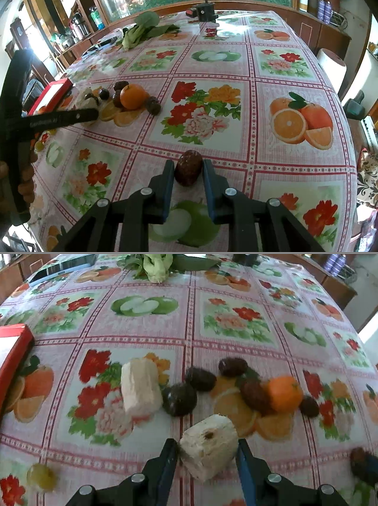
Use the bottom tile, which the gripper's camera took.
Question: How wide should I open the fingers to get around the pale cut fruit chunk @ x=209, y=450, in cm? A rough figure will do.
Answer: It's about 4 cm across.

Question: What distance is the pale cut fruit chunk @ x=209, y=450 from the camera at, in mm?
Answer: It's 102 mm away.

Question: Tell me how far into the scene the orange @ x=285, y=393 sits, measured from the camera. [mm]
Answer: Approximately 142 mm.

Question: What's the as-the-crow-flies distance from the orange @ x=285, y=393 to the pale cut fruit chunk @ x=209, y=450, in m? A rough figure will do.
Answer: About 0.08 m, straight-line.

